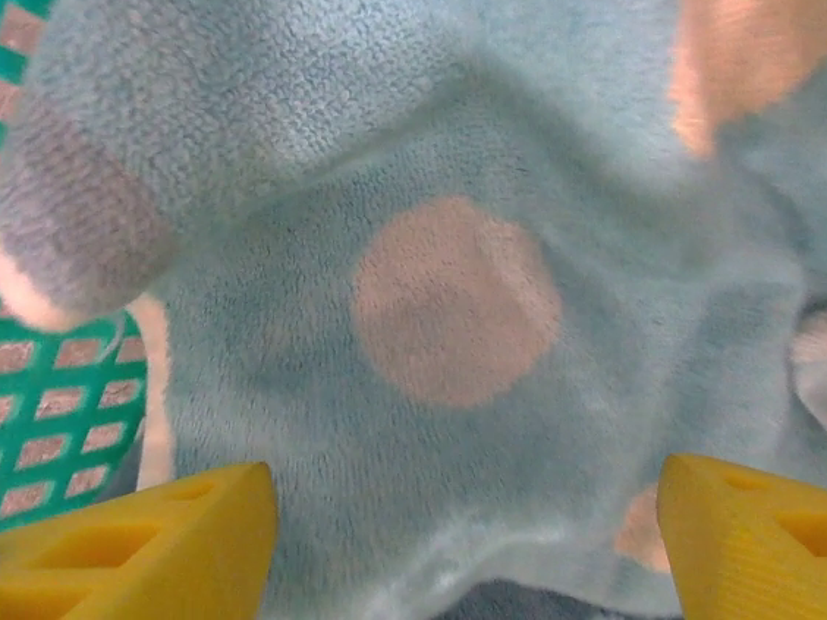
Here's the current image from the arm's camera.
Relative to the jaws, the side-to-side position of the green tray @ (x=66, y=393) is 3.1 inches left.
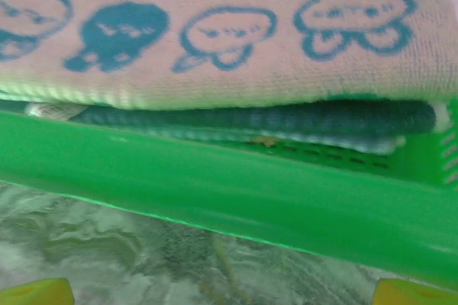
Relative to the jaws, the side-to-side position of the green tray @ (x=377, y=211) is 1.5 inches right.
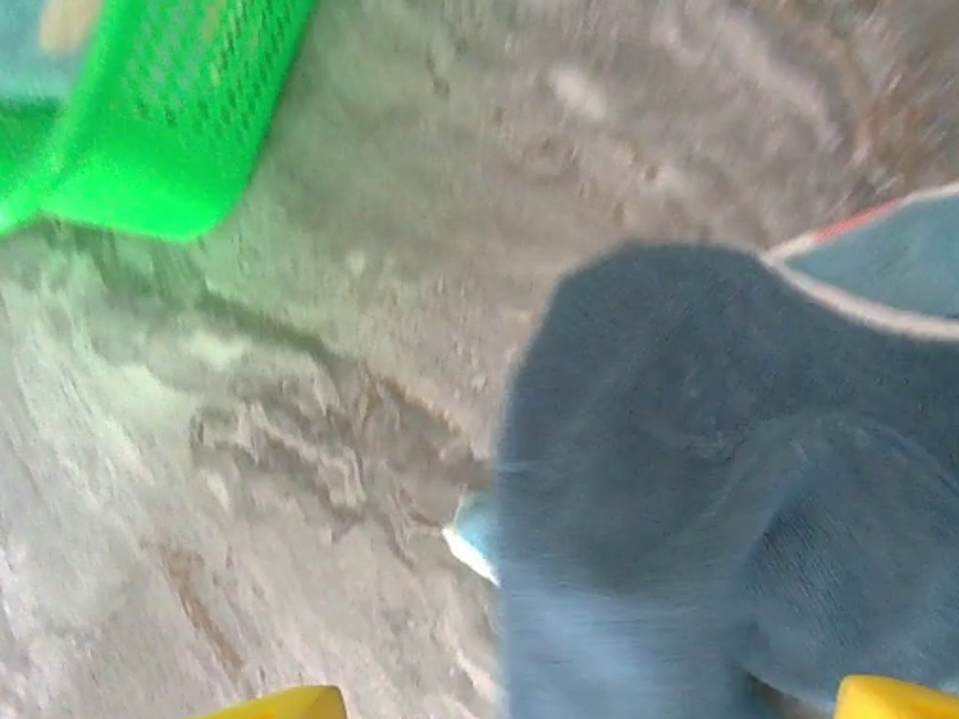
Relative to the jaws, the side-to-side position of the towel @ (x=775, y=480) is 1.8 inches right.
